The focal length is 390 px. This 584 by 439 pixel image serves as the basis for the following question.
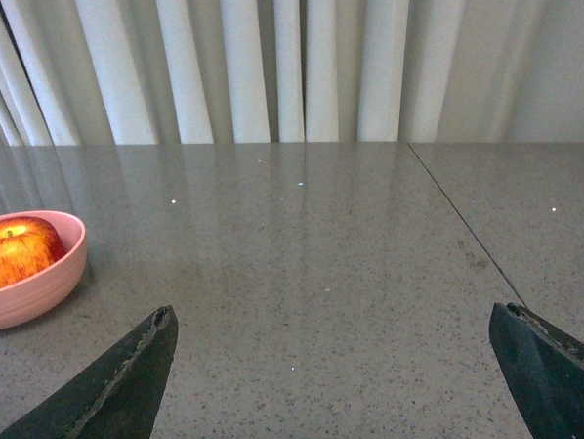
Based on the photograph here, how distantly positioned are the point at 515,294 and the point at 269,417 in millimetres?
246

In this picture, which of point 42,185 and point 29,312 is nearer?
point 29,312

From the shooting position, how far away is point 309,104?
0.702 meters

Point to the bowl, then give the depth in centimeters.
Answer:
(35, 286), 29.5 centimeters

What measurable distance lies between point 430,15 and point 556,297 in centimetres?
49.6

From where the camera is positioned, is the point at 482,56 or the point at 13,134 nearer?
the point at 482,56

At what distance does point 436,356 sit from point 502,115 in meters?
0.602

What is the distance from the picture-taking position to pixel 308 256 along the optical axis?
0.404 meters

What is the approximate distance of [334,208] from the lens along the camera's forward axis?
1.622ft

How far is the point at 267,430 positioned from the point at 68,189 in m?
0.476

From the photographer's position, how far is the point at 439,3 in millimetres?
620

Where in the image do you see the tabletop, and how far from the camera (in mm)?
(466, 233), 441 mm

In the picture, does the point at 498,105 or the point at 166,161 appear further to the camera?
the point at 498,105

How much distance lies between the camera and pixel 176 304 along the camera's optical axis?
13.44 inches

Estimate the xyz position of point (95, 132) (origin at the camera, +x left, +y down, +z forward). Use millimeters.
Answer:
(379, -167, 746)

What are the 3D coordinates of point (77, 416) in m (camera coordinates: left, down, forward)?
(0.035, 0.032, 0.062)

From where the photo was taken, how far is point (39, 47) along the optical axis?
2.130 feet

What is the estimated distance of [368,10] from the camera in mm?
638

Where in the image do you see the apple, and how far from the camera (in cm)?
(16, 250), 32.2 cm

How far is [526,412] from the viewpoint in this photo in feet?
0.274
